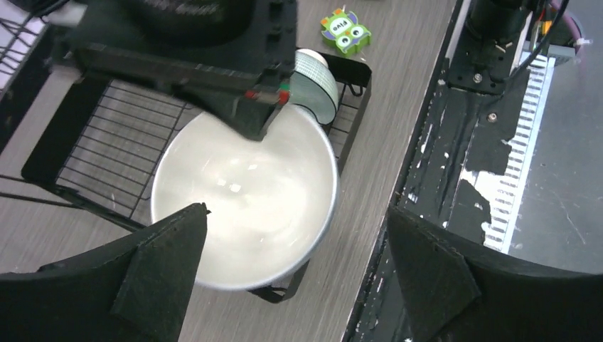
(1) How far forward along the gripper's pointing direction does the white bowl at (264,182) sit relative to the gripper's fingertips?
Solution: 5.9 centimetres
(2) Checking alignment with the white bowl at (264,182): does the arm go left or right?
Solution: Left
